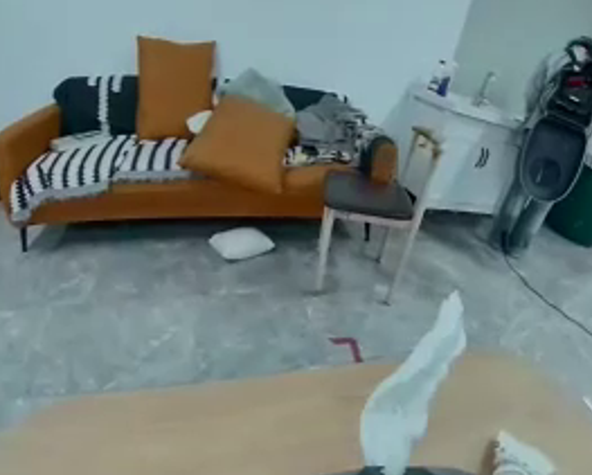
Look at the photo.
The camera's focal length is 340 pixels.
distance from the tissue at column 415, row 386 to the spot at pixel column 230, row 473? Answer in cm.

35.7 centimetres.

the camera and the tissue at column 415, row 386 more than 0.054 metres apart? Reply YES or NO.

YES.

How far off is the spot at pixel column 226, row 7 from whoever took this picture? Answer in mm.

1659 millimetres.

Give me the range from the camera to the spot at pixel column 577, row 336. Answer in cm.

124.1 centimetres.

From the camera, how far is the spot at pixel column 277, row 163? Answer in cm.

141.9 centimetres.

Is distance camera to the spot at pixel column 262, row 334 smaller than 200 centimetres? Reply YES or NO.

YES.

